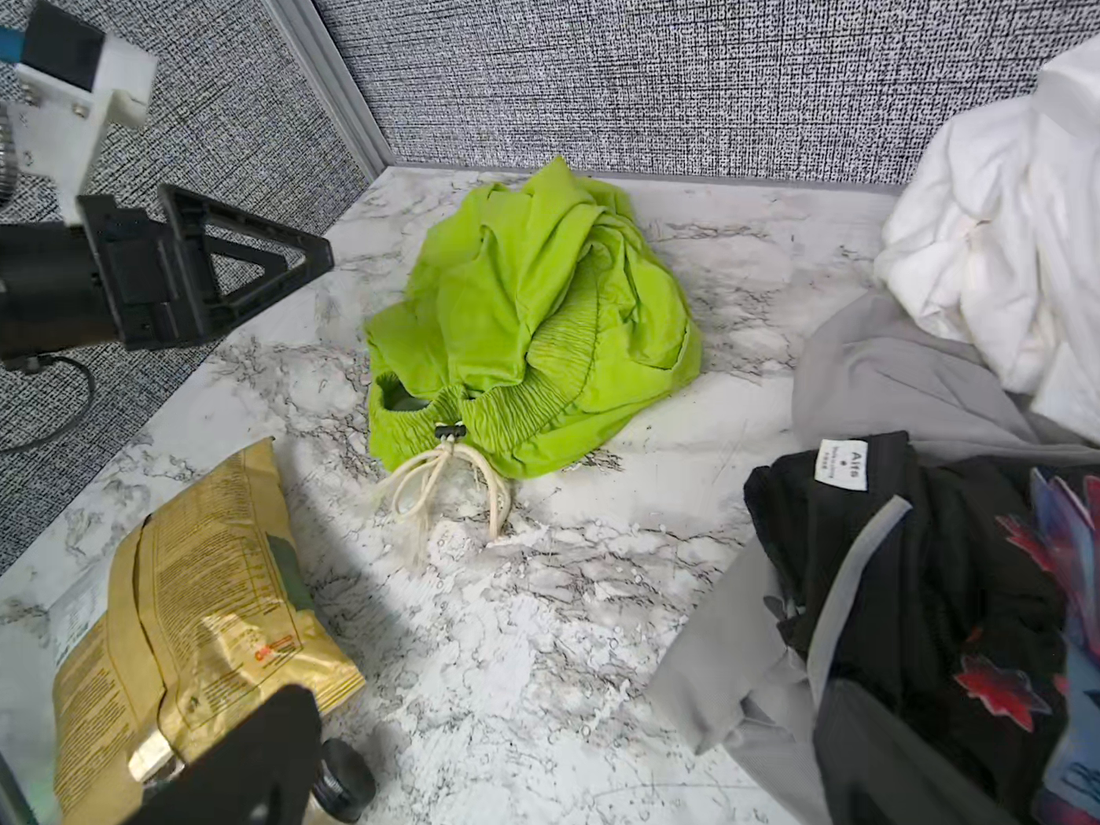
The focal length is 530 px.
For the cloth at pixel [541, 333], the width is 25.0 centimetres.
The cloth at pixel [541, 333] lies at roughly 38.6 centimetres from the camera.
